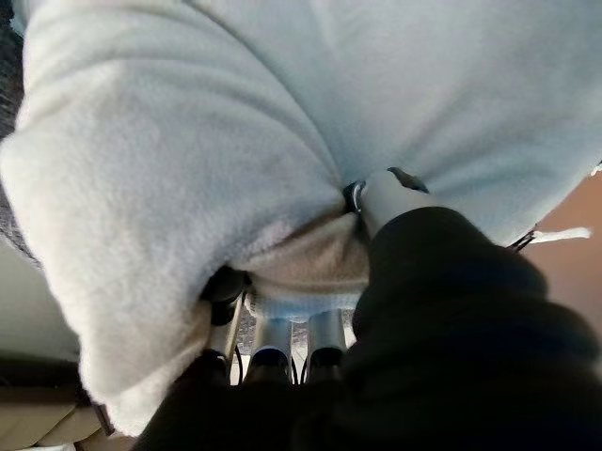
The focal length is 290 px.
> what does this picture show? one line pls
A close-up of grey and black robot fingers gripping a soft, pale bluish fabric.
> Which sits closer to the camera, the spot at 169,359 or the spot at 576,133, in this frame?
From the camera's viewpoint, the closer of the spot at 169,359 and the spot at 576,133 is the spot at 169,359.
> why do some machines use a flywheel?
A flywheel stores rotational energy and helps keep the machine's speed steady.
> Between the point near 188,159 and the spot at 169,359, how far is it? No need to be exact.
The actual distance between the spot at 169,359 and the point near 188,159 is close to 2 in.
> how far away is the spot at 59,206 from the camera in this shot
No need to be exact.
The spot at 59,206 appears at a camera distance of 3 in.
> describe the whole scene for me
A robot gripper with grey fingers and black parts is pressed into a large, soft, pale blue-grey fabric item that fills most of the view. The fabric is bunched and folded around the fingers. Blurry brown and beige areas show at the edges.
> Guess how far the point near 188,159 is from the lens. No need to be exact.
Relative to the camera, the point near 188,159 sits at a depth of 3 in.
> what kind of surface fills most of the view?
soft, pale fuzzy fabric
